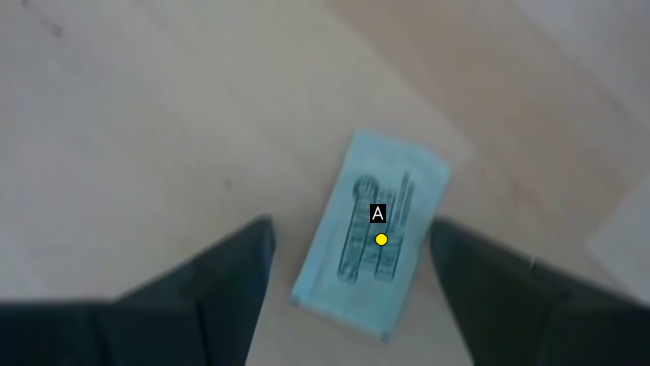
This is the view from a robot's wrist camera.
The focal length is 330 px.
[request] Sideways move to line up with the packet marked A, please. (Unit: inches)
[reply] 0.2 inches to the right
